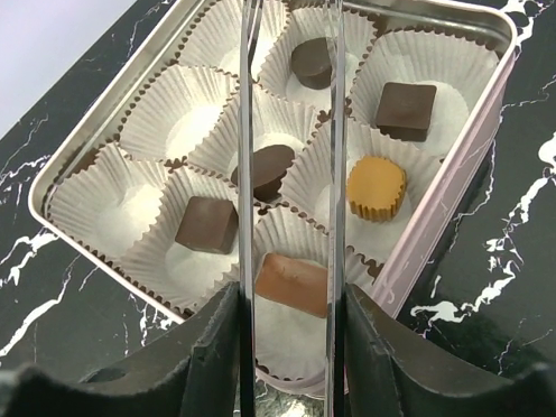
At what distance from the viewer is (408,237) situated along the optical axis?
0.156m

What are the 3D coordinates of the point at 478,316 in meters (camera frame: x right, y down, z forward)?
(0.089, 0.048, 0.189)

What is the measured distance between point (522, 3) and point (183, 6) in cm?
19.8

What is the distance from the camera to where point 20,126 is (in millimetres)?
346

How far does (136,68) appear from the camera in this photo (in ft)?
0.836

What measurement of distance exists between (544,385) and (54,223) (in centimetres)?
23.5

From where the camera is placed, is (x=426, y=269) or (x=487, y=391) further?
(x=426, y=269)

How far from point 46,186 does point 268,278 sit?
127mm

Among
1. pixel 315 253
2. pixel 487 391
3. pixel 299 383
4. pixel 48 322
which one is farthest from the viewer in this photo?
pixel 48 322

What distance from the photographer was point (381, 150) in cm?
20.7

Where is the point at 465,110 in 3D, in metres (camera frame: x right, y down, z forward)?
(0.094, -0.049, 0.218)

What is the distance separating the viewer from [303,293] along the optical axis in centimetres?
19.3

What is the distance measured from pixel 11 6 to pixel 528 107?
38.2 centimetres

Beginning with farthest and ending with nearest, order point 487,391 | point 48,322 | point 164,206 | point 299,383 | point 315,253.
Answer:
point 48,322 → point 164,206 → point 315,253 → point 299,383 → point 487,391

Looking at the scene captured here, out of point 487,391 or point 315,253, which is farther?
point 315,253

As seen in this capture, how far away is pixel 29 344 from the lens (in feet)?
0.833

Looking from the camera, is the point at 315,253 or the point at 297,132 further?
the point at 297,132

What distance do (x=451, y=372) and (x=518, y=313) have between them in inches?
5.43

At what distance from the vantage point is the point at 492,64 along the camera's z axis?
205mm

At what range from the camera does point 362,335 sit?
0.330ft

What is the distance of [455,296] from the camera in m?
0.195

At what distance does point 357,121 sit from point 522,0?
144mm

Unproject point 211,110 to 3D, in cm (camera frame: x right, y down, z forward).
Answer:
(-4.0, -5.9, 27.1)
